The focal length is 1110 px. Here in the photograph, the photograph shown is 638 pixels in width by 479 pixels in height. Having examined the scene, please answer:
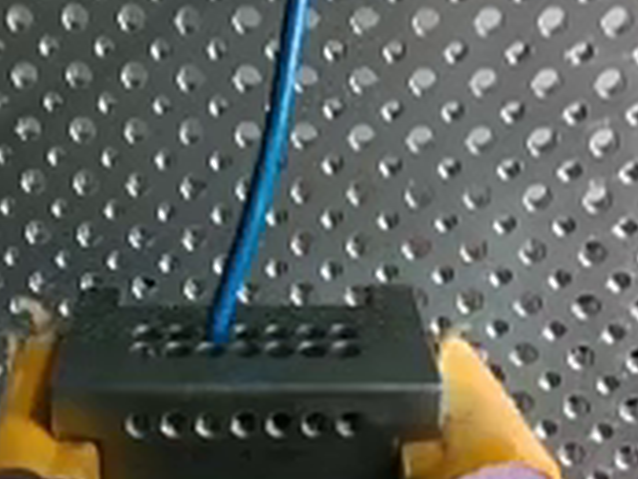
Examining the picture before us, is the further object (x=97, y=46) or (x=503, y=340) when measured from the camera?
(x=503, y=340)

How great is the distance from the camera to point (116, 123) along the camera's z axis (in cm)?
39.0

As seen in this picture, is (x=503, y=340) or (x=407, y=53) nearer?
(x=407, y=53)

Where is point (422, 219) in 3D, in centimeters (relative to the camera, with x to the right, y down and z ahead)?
(3.6, -0.7, 39.6)

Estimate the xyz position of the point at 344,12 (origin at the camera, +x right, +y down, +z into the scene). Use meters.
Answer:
(0.009, -0.076, 0.371)

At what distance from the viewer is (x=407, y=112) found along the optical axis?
38.3 cm

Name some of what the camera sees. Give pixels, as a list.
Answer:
- grey perforated connector (245, 362)
- blue cable (278, 86)

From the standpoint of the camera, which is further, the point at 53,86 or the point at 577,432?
the point at 577,432

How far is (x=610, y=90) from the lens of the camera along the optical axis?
1.243 feet

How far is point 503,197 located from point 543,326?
5.2cm

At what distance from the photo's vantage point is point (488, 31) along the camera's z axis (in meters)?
0.373

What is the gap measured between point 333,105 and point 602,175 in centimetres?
9.4

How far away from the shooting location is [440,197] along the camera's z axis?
39.3 centimetres

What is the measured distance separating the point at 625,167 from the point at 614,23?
0.163ft

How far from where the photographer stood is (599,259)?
1.313ft

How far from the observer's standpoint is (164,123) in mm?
389

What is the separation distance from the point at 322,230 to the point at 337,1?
8.2 cm

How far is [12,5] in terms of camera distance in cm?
37.7
